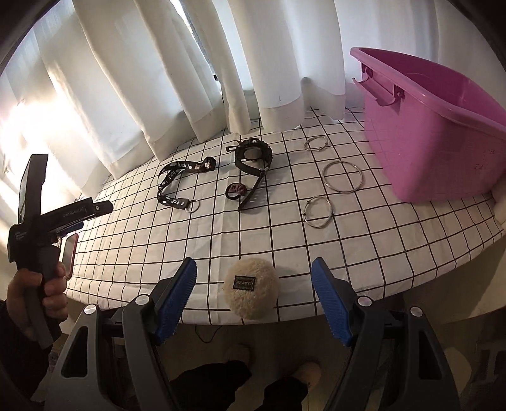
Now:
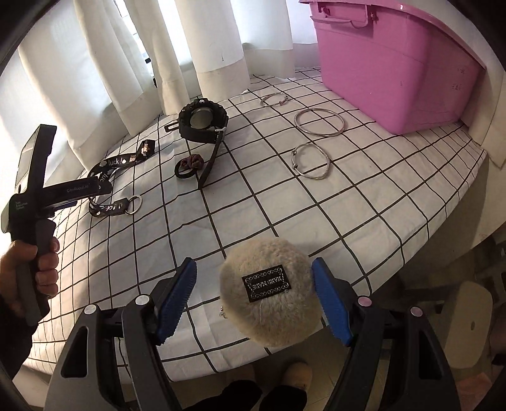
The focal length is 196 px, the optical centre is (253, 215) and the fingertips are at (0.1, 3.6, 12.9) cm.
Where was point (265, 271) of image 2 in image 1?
[246, 277]
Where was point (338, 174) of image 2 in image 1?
[333, 227]
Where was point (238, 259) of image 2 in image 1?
[238, 266]
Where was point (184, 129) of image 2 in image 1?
[238, 162]
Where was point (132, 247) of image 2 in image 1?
[185, 235]
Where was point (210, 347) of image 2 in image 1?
[213, 307]
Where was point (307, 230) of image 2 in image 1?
[292, 260]
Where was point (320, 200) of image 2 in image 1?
[310, 244]
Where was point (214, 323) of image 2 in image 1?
[219, 295]
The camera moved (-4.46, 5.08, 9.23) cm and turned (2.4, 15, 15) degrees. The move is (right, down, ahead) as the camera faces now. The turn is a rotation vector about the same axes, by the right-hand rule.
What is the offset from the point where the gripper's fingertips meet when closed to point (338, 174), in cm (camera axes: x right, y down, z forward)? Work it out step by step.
Same point in image 1: (333, 227)
Lens distortion: small
With the camera's turn undone = (333, 227) rotated by (-2.4, -15, -15) degrees = (280, 221)
Parallax in x = 280 - 338 = -58 px
Pixels from centre = 280 - 253 = 27 px
Depth = (focal length * move right - pixels from centre * move ahead) / parallax = (196 * (-4.46) - 27 * 9.23) / (-58) = (-874.16 - 249.21) / (-58) = -1123.37 / (-58) = 19.4 cm
Right of the camera ~ 9.1 cm
Down from the camera ~ -4.4 cm
From the fingertips = (right, down, depth) - fingertips = (9.1, -4.4, 19.4) - (0.1, 3.6, 12.9) = (9.0, -8.0, 6.5) cm
Between the fingers? no
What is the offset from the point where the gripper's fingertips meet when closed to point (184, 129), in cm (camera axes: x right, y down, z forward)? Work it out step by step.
Same point in image 1: (238, 162)
Lens distortion: too large to triangulate
Depth by eye ~ 21.8 cm
Right of the camera ~ -8.8 cm
Down from the camera ~ -10.8 cm
From the fingertips = (right, down, depth) - fingertips = (-8.8, -10.8, 21.8) - (0.1, 3.6, 12.9) = (-8.9, -14.4, 8.9) cm
Between the fingers? no
